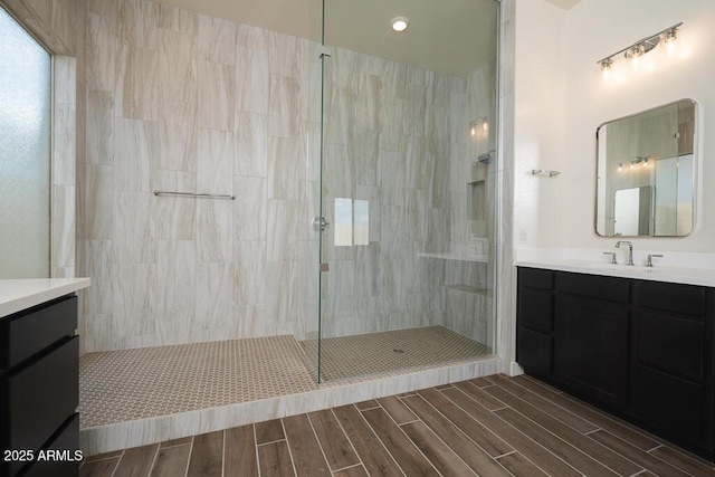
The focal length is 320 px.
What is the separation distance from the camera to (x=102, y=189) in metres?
2.42

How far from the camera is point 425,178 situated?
2.68 m

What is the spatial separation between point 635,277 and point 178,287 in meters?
3.08

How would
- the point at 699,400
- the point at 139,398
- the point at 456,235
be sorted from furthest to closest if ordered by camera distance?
1. the point at 456,235
2. the point at 139,398
3. the point at 699,400

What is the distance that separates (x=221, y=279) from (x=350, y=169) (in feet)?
4.78

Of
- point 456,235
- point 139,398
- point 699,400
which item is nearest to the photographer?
point 699,400

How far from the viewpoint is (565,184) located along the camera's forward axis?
8.50 feet

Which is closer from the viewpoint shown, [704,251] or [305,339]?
[704,251]

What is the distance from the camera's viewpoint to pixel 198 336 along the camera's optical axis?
2688 millimetres

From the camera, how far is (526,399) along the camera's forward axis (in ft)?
6.61

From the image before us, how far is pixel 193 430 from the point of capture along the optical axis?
1.64 m

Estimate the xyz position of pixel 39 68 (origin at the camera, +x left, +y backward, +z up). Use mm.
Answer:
(1913, -1934, 1022)

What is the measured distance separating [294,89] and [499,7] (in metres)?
1.82

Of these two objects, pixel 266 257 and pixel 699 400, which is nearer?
pixel 699 400

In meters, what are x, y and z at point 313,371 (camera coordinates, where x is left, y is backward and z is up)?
(0.29, -2.11, -0.87)

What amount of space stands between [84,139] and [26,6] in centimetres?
89

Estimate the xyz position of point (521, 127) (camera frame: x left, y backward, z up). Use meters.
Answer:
(-1.23, -2.42, 0.83)

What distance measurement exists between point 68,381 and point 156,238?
164cm

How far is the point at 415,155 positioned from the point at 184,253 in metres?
2.06

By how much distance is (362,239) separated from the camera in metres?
2.47

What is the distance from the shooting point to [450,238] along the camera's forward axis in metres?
2.70

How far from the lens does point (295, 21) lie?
2738mm

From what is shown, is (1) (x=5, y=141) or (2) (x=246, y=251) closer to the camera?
(1) (x=5, y=141)
